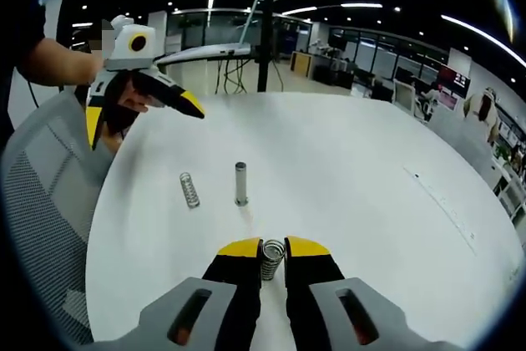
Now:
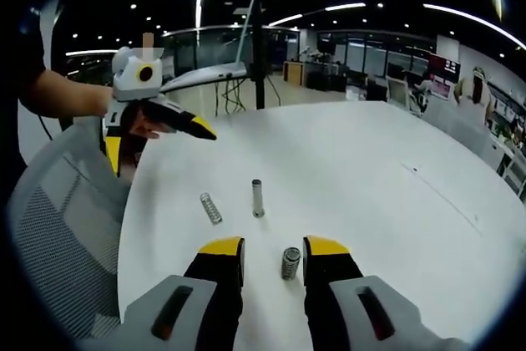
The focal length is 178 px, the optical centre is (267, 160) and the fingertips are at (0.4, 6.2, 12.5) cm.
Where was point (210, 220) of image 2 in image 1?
[186, 203]
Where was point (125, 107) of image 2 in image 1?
[113, 77]
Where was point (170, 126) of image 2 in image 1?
[159, 100]
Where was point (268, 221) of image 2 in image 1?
[250, 211]
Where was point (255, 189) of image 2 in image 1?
[238, 173]
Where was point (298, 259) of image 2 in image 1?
[278, 260]
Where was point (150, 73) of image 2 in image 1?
[143, 43]
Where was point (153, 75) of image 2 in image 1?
[146, 45]
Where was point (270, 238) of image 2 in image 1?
[250, 230]
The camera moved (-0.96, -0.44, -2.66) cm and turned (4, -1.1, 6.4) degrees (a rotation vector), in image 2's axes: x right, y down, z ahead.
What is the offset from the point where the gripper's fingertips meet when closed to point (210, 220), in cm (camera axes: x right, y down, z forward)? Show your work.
In image 1: (186, 203)
Lens distortion: small
With the camera's turn undone = (186, 203) rotated by (-4, 1.1, -6.4) degrees = (194, 225)
Parallax in x = 194 - 210 = -16 px
Pixels from centre = 194 - 267 = -73 px
Depth = (focal length * move right - pixels from centre * move ahead) / parallax = (178 * (-0.96) - (-73) * (-2.66)) / (-16) = (-170.88 - 194.18) / (-16) = -365.06 / (-16) = 22.8 cm
Right of the camera: about -8.0 cm
Down from the camera: about 8.3 cm
Offset = (right, down, depth) - fingertips = (-8.0, 8.3, 22.8) - (0.4, 6.2, 12.5) = (-8.4, 2.1, 10.3) cm
If I closed now, would that point be between the fingertips? no
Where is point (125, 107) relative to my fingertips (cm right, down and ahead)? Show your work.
In image 1: (113, 77)
Lens distortion: too large to triangulate
Depth by eye: about 17.4 cm
Right of the camera: about -19.2 cm
Down from the camera: about -7.2 cm
Offset = (right, down, depth) - fingertips = (-19.2, -7.2, 17.4) - (0.4, 6.2, 12.5) = (-19.6, -13.4, 4.9) cm
If I closed now, would that point be between the fingertips? no
